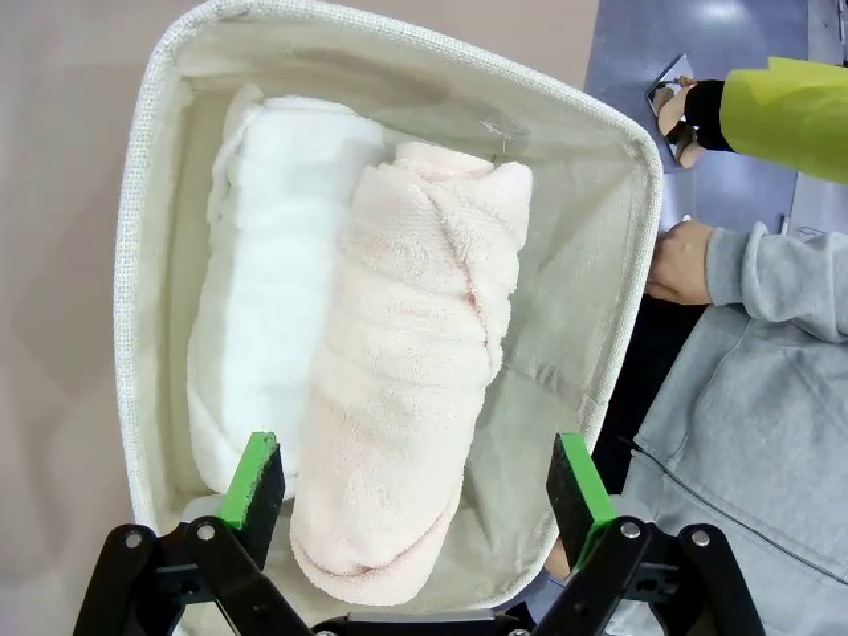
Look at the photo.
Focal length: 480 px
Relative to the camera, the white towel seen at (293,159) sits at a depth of 18.7 centimetres.
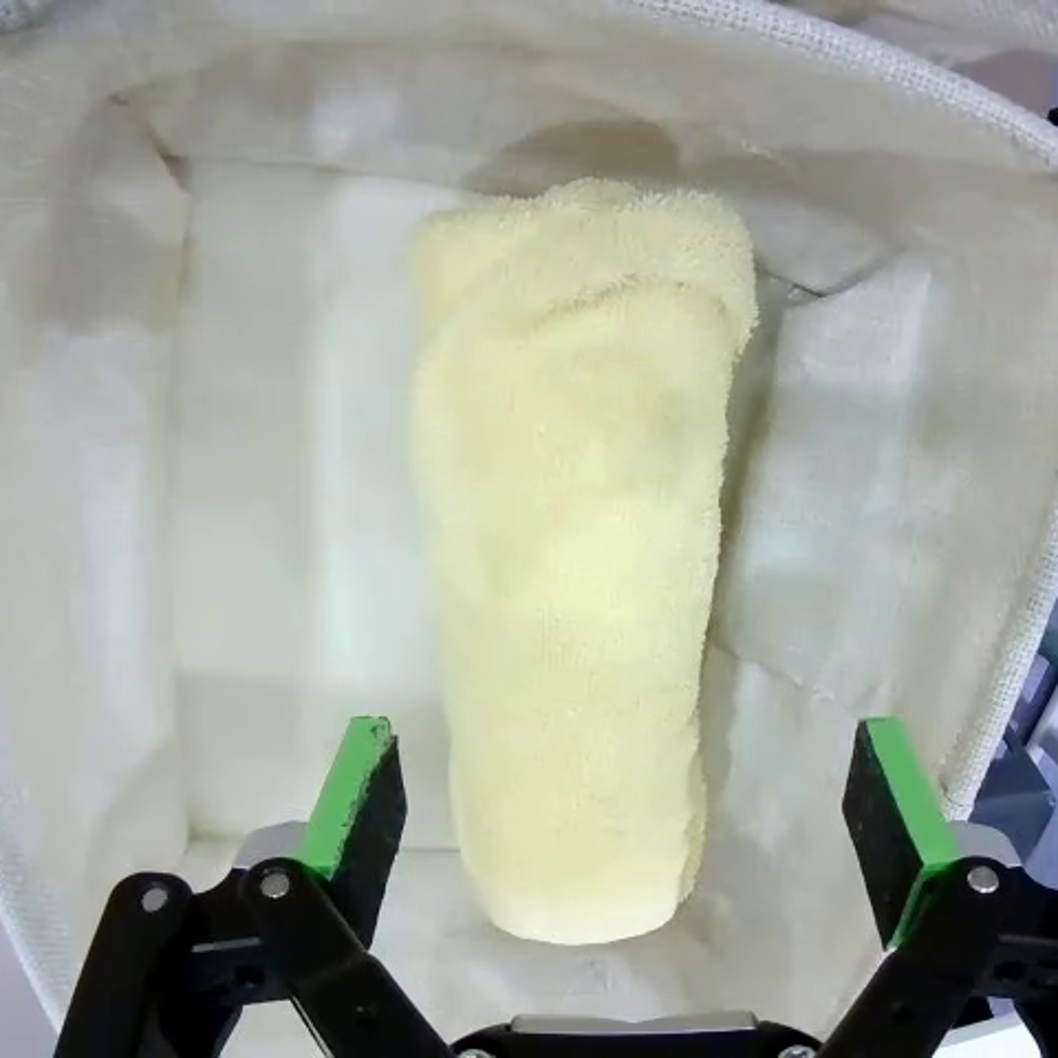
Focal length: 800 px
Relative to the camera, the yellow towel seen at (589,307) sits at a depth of 15.0 centimetres.
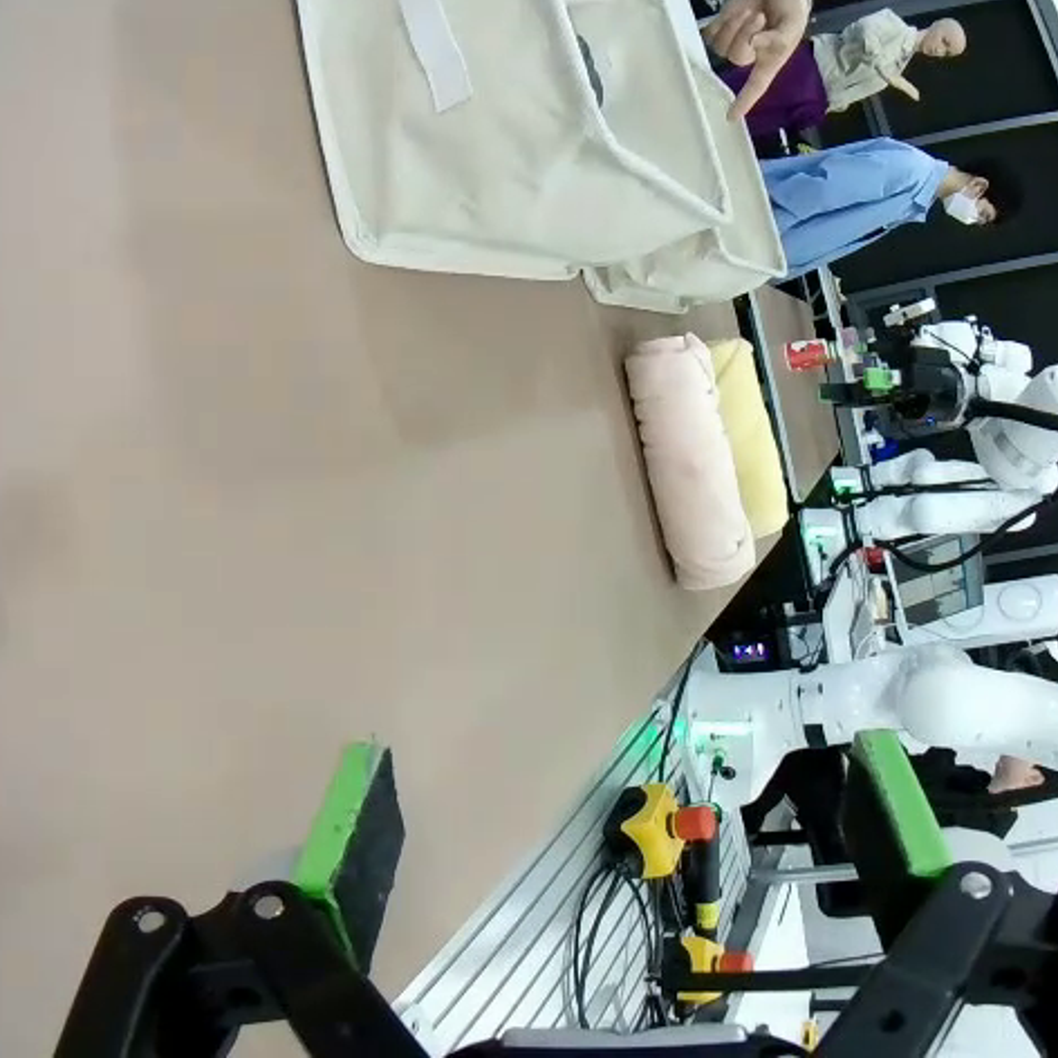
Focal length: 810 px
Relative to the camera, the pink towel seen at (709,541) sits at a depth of 67.0 centimetres.
